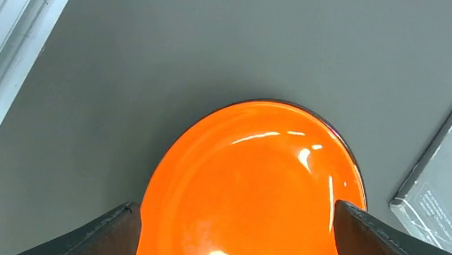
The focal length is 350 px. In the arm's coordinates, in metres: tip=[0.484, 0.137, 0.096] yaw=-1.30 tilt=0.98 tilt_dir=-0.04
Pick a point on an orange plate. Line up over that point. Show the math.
Orange plate: pixel (251, 227)
Going straight down, the gripper lands at: (193, 201)
Offset right in the picture ≈ 0.039 m
Offset up in the picture ≈ -0.018 m
Picture right, in the arm's axes = (cos(yaw), sin(yaw)) = (cos(-1.30), sin(-1.30)) = (0.267, -0.964)
Picture up, in the arm's axes = (-sin(yaw), cos(yaw)) = (0.964, 0.267)
Move = offset right × picture right + offset up × picture up = 0.039 × (0.267, -0.964) + (-0.018) × (0.964, 0.267) = (-0.007, -0.042) m
Goal = tip + move = (0.484, 0.137) + (-0.007, -0.042) = (0.477, 0.095) m
Distance to move = √((-0.007)² + (-0.042)²) = 0.043 m
Lined up before moving (within 0.02 m)? 0.043 ≥ 0.02, so no
